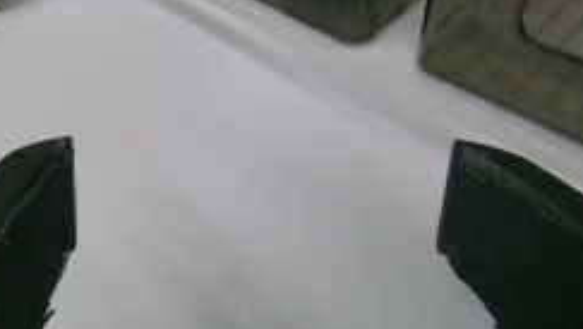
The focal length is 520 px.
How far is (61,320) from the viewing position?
15.4cm

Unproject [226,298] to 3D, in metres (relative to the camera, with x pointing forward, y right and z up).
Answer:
(0.158, -0.020, -0.040)

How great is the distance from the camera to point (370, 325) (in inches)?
6.00

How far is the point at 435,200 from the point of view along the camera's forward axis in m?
0.177

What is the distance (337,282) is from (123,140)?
97mm

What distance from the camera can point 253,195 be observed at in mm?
180

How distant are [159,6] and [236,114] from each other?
88 millimetres

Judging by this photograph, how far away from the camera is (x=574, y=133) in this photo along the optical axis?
7.39 inches

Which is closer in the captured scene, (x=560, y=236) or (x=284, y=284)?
(x=560, y=236)

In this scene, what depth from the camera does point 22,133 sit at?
0.202 m

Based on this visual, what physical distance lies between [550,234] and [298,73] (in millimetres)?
149

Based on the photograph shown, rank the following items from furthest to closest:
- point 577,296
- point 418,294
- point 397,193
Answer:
point 397,193 > point 418,294 > point 577,296

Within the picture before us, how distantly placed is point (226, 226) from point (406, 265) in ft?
0.184

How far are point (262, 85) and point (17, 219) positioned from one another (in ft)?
0.507

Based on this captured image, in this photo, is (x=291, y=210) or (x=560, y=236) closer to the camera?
(x=560, y=236)

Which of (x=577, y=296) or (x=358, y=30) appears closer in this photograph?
(x=577, y=296)

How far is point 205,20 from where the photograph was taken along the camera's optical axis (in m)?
0.241

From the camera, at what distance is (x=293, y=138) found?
195 millimetres

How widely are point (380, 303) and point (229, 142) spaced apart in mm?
77

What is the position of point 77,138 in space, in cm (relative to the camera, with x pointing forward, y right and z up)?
(19.9, -8.5, 1.0)

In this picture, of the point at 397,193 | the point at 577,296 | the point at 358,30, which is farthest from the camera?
the point at 358,30

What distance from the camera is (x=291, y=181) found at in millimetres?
183

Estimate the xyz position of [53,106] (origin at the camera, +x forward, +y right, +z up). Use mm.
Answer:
(210, -102, 24)
